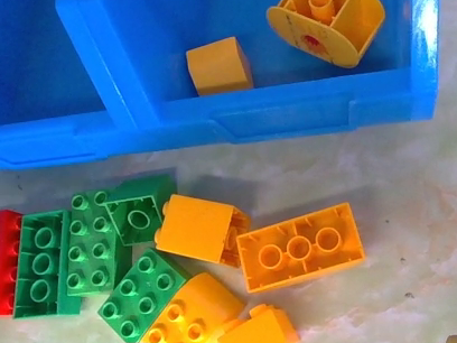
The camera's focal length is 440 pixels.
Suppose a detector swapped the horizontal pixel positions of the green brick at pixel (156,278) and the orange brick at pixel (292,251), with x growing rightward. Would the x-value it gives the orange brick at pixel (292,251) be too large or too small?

too small

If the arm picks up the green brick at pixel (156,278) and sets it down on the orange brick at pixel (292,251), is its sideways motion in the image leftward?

no

